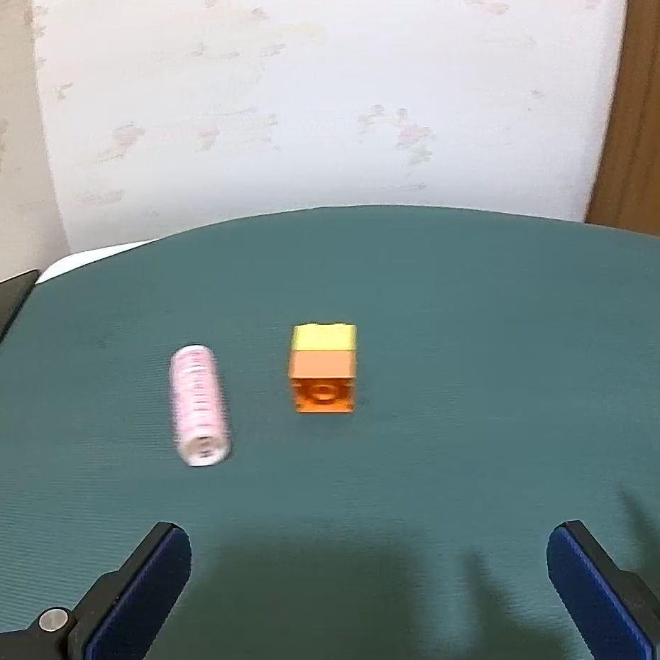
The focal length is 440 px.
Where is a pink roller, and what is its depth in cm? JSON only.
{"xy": [197, 400], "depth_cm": 21.1}
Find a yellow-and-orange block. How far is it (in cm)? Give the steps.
Pixel: (323, 352)
Opposite edges: (322, 324), (322, 411)
Size in pixels = 411 - 324 = 87 px
Real size: about 4.8 cm
Distance = focal length * real size / size in pixels = 440 * 4.8 / 87 = 24.3 cm
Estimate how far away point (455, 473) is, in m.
0.212
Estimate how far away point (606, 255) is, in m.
0.343
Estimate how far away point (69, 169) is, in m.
0.444
